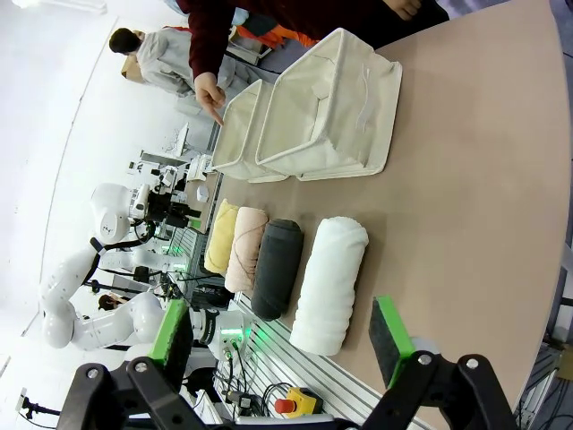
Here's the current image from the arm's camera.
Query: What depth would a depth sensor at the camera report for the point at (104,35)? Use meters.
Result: 4.01 meters
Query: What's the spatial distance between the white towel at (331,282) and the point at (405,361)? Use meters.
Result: 0.38 meters
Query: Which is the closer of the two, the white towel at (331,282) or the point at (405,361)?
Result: The point at (405,361)
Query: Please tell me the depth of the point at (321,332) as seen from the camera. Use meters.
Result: 0.46 meters
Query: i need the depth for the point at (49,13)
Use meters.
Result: 3.45 meters
